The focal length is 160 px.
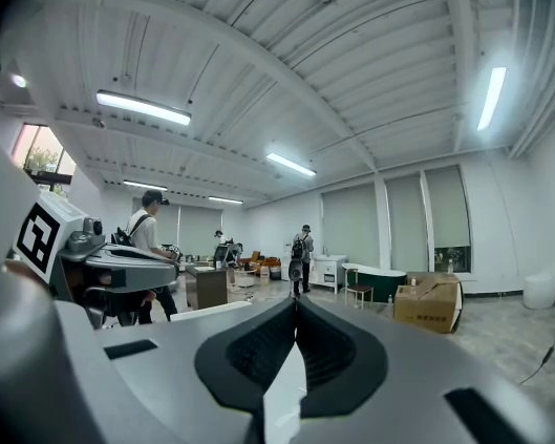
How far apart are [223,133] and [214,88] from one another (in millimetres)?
911

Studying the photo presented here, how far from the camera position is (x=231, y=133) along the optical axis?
7.983 feet

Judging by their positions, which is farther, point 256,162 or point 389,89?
point 256,162

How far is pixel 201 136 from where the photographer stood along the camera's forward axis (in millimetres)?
2478

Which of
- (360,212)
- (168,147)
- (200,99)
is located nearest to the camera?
(200,99)

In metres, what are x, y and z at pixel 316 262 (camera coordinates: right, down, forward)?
(0.925, 1.001, 3.676)

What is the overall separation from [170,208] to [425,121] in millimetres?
7146

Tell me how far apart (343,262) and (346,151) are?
2.516 meters

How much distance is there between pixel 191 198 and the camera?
5343 mm

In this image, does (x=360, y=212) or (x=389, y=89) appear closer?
(x=389, y=89)

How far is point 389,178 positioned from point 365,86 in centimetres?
236.3

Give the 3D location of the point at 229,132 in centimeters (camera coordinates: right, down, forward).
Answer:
(-83.1, -146.1, 239.8)

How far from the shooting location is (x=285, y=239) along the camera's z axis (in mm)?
5292

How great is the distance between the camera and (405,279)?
217.3 cm

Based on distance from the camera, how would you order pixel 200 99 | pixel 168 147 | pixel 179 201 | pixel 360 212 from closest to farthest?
pixel 200 99
pixel 168 147
pixel 360 212
pixel 179 201

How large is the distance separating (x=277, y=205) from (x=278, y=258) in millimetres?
1929

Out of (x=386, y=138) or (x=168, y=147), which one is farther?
(x=168, y=147)

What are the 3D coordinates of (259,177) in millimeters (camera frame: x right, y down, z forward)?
(-499, -1194, 4225)

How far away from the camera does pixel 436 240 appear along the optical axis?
7.100 feet

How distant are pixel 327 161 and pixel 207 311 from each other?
3.372 metres

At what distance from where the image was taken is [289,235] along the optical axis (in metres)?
5.187

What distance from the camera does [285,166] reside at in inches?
140.37

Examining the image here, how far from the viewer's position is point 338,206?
4.020 m
